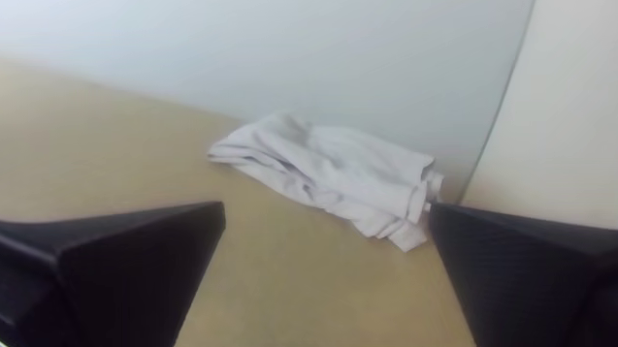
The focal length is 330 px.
**Report the depth value at pixel (x=499, y=288). Use centimetres. Roughly is fine. Digits only.**
7

**Report the depth value at pixel (x=340, y=96). Use centimetres. Roughly is fine. Digits only.**
73

**Report the depth value at pixel (x=143, y=40). Use centimetres. Roughly is fine. Digits only.**
65

**Report the depth value at pixel (x=611, y=188). Use centimetres. Roughly is fine. Digits only.**
43

**Report the depth value at pixel (x=163, y=247). Use centimetres. Roughly is fine. Digits only.**
8

**Report the depth value at pixel (x=124, y=134). Use centimetres. Roughly is fine. Digits only.**
40

**Based on this photo, what's the distance between pixel (x=163, y=247) and pixel (x=143, y=40) (centimetres)? Roughly is fine. Digits only.**
74

**Please give distance of pixel (x=340, y=96) from pixel (x=499, y=288). Use centimetres. Roughly is fine. Digits only.**
69

